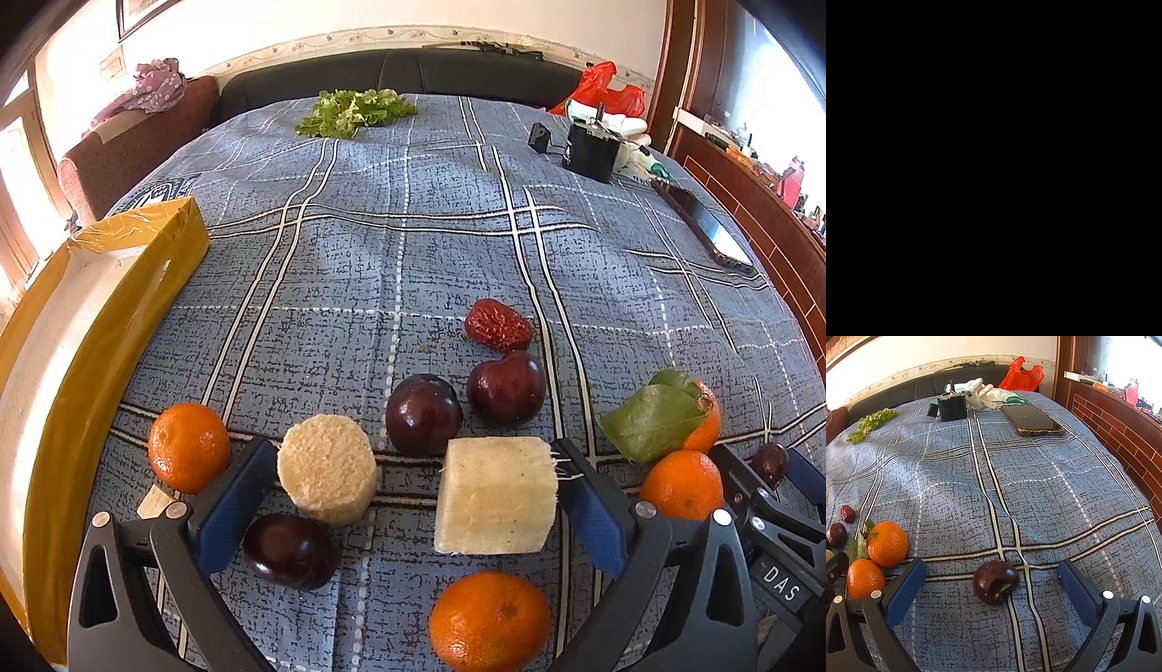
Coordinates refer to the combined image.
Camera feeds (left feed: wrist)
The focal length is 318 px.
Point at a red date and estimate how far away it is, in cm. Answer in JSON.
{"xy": [497, 324], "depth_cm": 12.8}
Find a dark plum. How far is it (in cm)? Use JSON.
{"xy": [289, 551], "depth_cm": 7.1}
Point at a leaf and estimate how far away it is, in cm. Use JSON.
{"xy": [651, 421], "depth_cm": 9.2}
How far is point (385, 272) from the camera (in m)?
0.157
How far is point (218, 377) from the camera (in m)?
0.127
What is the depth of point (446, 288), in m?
0.153
